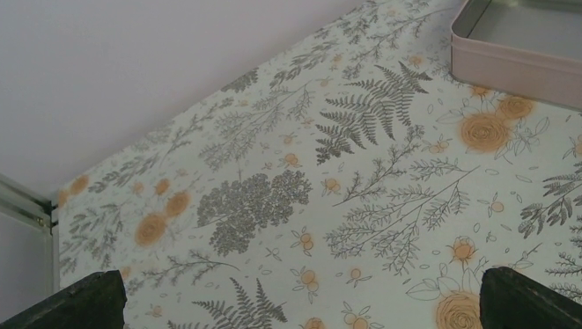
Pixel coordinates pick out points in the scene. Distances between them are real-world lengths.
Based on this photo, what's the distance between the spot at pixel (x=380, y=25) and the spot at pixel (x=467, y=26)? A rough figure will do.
Around 11 cm

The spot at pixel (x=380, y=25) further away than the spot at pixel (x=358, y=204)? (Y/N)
Y

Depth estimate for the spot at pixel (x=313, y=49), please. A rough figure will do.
Around 50 cm

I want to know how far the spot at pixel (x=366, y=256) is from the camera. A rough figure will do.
Around 33 cm

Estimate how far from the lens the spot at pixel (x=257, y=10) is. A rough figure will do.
Around 48 cm

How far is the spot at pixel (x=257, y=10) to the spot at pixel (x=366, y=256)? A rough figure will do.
Around 33 cm

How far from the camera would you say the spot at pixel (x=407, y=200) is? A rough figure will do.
Around 35 cm

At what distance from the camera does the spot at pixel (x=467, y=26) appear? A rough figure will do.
Around 40 cm

